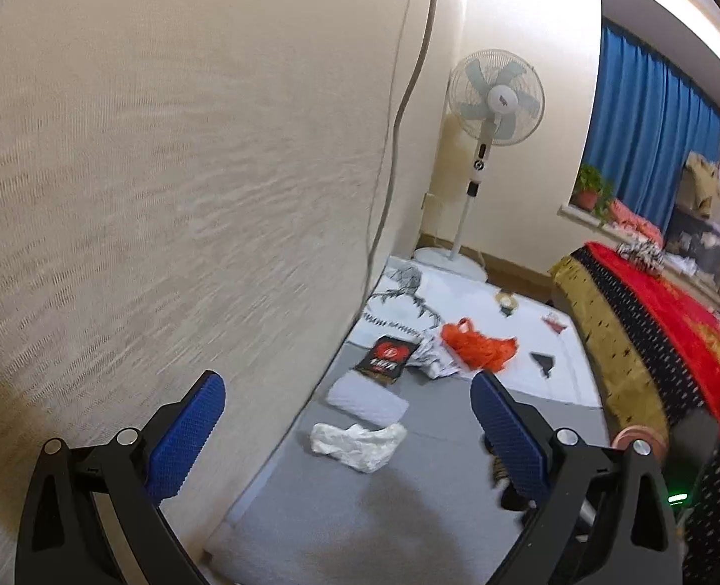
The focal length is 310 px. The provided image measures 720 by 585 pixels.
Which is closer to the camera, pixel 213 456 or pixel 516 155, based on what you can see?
pixel 213 456

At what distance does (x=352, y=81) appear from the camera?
194mm

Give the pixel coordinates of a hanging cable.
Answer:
(393, 159)

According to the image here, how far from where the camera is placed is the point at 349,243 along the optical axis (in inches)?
13.35

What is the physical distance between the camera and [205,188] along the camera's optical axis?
104 millimetres

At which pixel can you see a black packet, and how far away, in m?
[387,360], 0.420 m

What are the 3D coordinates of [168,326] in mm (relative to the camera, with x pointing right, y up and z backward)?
(-76, -14, -106)

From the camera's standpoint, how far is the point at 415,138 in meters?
0.563

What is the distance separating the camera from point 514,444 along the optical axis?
0.075 metres

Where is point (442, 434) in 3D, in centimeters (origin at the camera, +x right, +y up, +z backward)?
(10.3, -17.5, -34.4)

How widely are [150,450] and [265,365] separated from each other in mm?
156

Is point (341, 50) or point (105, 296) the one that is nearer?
point (105, 296)

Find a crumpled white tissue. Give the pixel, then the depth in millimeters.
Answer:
[356, 442], 290 millimeters

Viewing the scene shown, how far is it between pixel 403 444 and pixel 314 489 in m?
0.118

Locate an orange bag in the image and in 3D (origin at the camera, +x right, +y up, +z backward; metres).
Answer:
(479, 347), at (0.184, -0.085, -0.445)

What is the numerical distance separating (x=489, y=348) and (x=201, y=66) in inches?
18.99

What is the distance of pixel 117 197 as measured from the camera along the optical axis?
0.216ft

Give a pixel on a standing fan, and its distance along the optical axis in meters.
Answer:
(497, 97), 0.955 meters

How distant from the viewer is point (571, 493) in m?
0.045

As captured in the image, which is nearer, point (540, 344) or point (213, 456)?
point (213, 456)

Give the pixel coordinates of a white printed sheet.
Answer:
(479, 300)

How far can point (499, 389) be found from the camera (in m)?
0.094

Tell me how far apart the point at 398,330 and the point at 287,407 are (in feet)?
0.838
